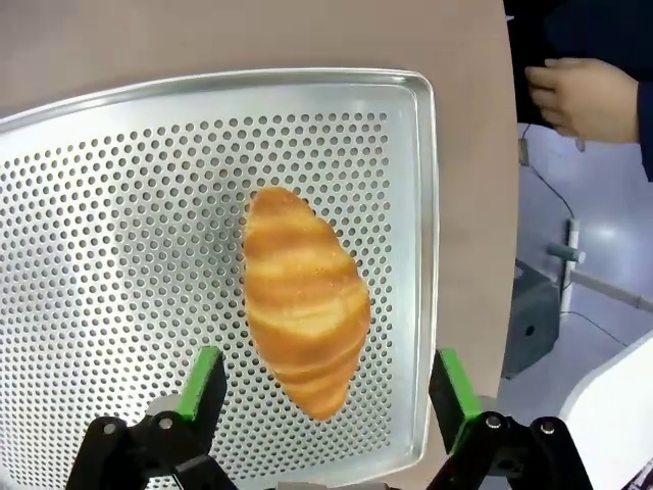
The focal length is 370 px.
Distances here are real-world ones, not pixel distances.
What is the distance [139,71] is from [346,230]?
0.509 feet

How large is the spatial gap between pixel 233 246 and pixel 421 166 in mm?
126

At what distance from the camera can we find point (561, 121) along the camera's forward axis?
327 mm

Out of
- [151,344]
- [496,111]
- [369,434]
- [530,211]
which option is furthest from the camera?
[530,211]

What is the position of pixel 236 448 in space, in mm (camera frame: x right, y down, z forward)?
(-67, 144, 239)

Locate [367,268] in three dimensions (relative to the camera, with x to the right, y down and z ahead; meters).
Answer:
(0.026, 0.011, 0.234)

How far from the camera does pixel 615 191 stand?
1.539 meters

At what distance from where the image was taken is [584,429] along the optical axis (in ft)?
1.271

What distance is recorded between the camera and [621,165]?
4.998ft

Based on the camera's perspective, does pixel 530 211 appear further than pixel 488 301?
Yes

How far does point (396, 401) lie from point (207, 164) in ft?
0.709

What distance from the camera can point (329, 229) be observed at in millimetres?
194

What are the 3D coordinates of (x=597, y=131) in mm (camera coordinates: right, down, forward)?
(281, -126, 296)

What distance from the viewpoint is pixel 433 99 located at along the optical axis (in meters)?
0.208

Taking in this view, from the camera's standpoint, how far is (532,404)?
163.5cm

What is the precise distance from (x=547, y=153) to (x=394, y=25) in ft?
4.878

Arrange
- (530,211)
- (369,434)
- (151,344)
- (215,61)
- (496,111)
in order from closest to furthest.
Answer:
1. (215,61)
2. (151,344)
3. (496,111)
4. (369,434)
5. (530,211)

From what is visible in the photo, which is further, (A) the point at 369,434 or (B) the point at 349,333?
(A) the point at 369,434

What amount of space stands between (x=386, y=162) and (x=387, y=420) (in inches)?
7.65

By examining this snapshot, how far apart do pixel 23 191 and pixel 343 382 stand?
224mm

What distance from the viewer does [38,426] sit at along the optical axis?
0.631ft

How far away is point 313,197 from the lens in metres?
0.214
